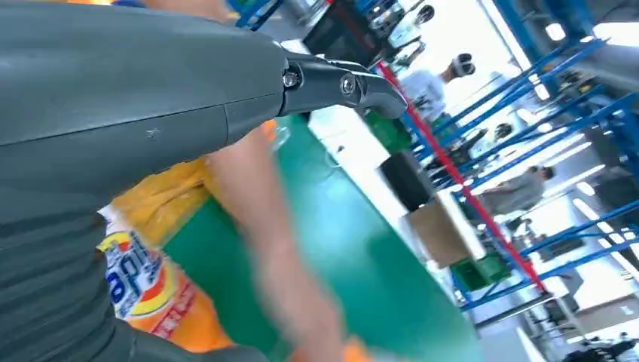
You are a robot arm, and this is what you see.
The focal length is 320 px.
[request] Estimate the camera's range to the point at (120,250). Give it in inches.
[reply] 11.3 in
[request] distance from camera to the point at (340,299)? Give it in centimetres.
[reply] 53.4 cm
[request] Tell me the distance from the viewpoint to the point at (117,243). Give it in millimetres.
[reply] 288 mm
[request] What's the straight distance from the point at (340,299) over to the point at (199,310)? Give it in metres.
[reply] 0.271 m
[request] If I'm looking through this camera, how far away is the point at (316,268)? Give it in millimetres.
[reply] 529 mm
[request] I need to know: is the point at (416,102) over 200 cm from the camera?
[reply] yes
